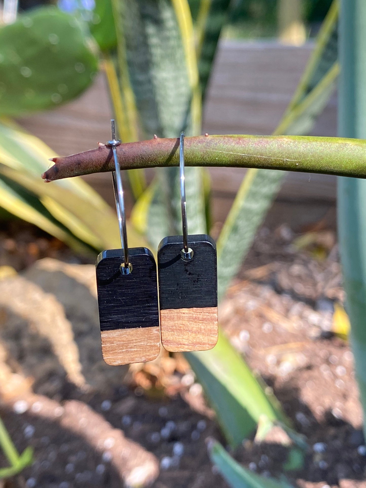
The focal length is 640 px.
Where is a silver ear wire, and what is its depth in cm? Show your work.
Location: (119, 199)
Edge pixels: (112, 118), (127, 274)
Size in the image = sqrt((127 - 112)^2 + (274 - 118)^2) = 157 px
Physical size: about 3.0 cm
Distance from the camera = focal length * physical size / size in the image = 640 * 3.0 / 157 = 12.2 cm
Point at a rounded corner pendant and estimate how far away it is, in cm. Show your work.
Location: (188, 293)
Edge pixels: (188, 235), (189, 350)
Size in the image = sqrt((189 - 188)^2 + (350 - 235)^2) = 115 px
Physical size: about 2.3 cm
Distance from the camera = focal length * physical size / size in the image = 640 * 2.3 / 115 = 12.8 cm
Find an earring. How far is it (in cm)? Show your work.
Location: (127, 292)
Edge pixels: (113, 120), (133, 362)
Size in the image = sqrt((133 - 113)^2 + (362 - 120)^2) = 243 px
Physical size: about 5.0 cm
Distance from the camera = focal length * physical size / size in the image = 640 * 5.0 / 243 = 13.2 cm
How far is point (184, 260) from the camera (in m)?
0.13
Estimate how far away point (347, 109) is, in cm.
15.4
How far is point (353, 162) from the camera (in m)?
0.11
